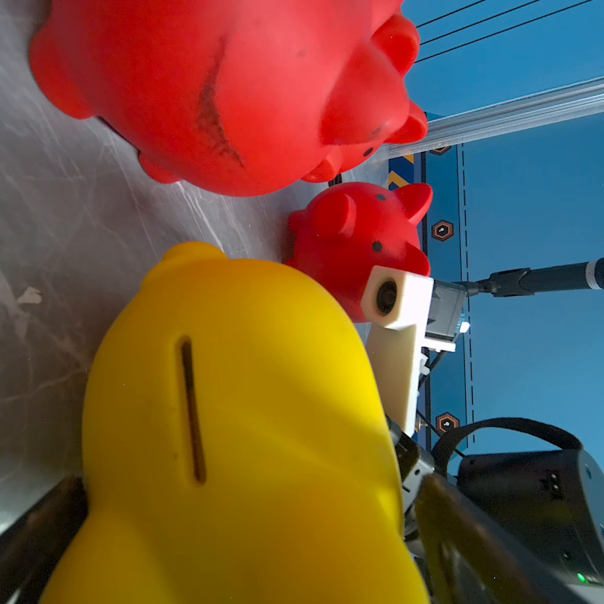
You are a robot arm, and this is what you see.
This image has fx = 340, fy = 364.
### How much should the claw move across and up or down to aim at the yellow plastic piggy bank?
Options: left: 0.8 cm, then down: 4.3 cm | left: 0.8 cm, then up: 4.3 cm
left: 0.8 cm, then up: 4.3 cm

